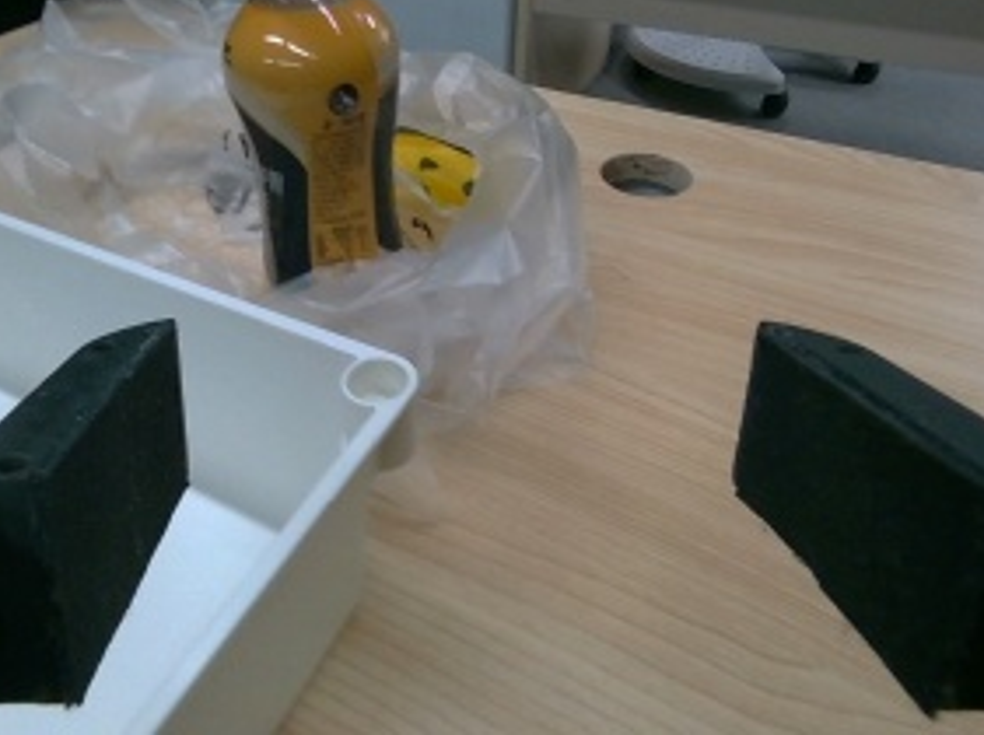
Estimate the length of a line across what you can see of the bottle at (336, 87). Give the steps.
Physical span ≈ 5.5 cm
Opposite edges: (229, 90), (397, 86)
Apparent span = √((397 − 229)² + (90 − 86)²) = 168 px
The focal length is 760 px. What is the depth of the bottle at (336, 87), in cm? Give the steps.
Depth = focal length × physical span / apparent span = 760 × 5.5 / 168 = 24.9 cm
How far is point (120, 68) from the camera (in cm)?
36.2
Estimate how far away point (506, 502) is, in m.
0.258
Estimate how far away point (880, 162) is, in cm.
42.8
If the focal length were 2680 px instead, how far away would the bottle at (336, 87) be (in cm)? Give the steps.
Depth = focal length × physical span / apparent span = 2680 × 5.5 / 168 = 87.7 cm
